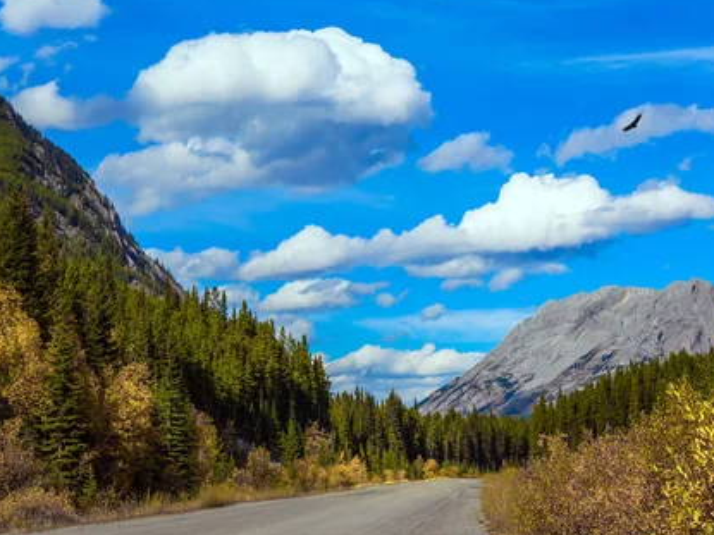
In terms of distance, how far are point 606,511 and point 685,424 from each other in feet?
8.86

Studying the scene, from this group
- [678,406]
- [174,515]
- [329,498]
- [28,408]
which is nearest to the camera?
[678,406]

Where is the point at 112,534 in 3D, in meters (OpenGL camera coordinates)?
(-7.36, -8.02, -23.28)

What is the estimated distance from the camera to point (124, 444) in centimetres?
4607

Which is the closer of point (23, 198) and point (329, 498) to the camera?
point (329, 498)

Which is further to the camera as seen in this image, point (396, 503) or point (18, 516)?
point (396, 503)

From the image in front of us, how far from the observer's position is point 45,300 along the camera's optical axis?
62.3m

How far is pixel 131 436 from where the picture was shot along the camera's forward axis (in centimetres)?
4648

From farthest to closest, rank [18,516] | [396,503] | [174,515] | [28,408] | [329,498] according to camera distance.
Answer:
[329,498]
[396,503]
[28,408]
[174,515]
[18,516]

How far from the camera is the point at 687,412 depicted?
13.2m

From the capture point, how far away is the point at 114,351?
61.6m

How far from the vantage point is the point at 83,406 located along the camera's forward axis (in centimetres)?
4174

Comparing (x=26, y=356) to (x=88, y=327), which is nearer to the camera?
(x=26, y=356)

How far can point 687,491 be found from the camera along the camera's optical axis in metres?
9.04

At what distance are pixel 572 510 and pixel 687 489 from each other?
1057cm

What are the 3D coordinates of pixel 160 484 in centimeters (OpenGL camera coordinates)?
(-1263, -1392, -4983)

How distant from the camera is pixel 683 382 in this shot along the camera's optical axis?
18.0 meters

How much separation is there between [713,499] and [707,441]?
2.87 feet

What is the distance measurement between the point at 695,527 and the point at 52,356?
124ft

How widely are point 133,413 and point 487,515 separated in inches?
901

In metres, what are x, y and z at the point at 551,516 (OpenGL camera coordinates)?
(5.02, -6.47, -20.65)

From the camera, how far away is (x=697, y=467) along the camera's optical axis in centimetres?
879

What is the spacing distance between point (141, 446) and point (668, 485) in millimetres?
42075
